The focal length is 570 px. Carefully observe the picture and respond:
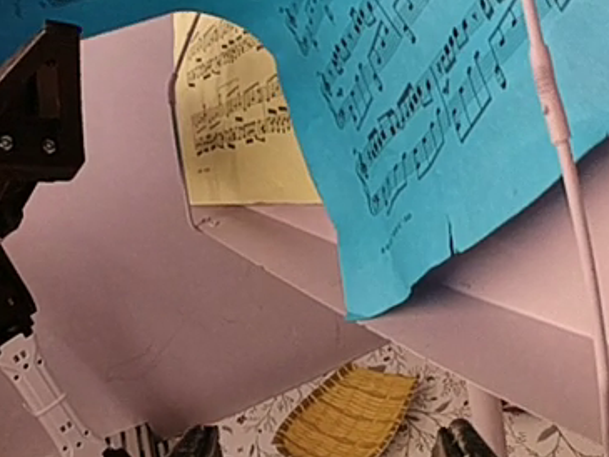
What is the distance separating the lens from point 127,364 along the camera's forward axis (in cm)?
89.0

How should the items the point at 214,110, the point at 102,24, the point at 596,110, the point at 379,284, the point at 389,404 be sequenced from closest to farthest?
the point at 596,110 → the point at 379,284 → the point at 102,24 → the point at 214,110 → the point at 389,404

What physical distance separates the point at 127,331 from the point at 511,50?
83.5 centimetres

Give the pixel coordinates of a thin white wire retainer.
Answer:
(546, 79)

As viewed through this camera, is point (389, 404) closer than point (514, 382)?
No

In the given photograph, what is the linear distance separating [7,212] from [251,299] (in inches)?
22.56

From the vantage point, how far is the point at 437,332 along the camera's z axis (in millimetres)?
185

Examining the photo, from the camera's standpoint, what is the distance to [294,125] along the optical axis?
0.250m

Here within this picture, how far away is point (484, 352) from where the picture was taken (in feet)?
0.551

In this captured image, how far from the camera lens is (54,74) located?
21.0 centimetres

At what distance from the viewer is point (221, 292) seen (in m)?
0.905

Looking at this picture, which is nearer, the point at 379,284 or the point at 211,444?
the point at 211,444

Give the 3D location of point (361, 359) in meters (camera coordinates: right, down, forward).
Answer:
(0.095, 0.224, 0.951)

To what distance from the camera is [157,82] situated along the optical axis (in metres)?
0.774

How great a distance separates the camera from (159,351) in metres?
0.902

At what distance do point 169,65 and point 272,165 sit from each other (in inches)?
21.59

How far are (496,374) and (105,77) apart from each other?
725mm

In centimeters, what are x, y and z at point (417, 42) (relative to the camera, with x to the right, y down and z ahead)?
(3.7, -6.0, 17.4)
